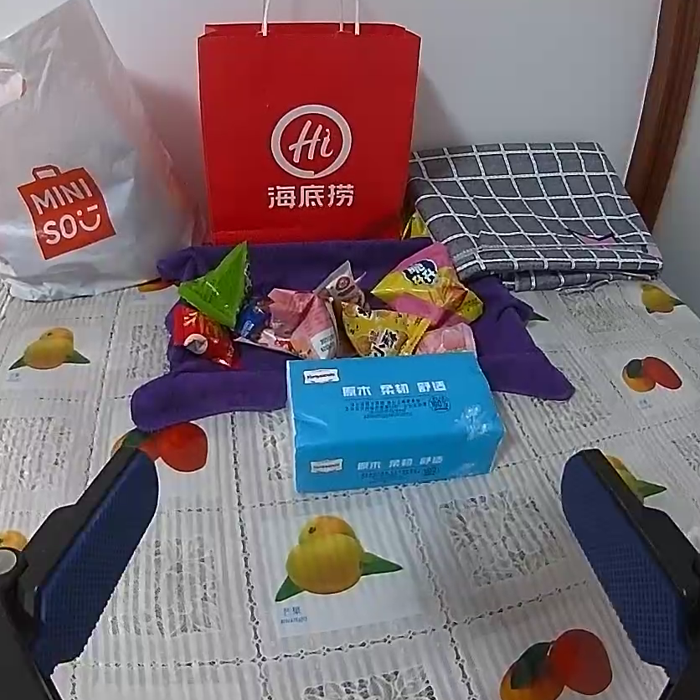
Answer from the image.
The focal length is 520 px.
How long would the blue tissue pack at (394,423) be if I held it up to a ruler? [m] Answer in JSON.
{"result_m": 0.15}
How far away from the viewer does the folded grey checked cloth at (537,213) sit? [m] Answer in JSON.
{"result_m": 0.65}
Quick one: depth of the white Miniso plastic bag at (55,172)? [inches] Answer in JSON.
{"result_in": 17}
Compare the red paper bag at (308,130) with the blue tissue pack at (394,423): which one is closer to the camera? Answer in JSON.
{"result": "blue tissue pack"}
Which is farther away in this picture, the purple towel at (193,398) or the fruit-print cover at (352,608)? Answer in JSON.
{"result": "purple towel"}
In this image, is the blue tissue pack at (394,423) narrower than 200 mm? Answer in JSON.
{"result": true}
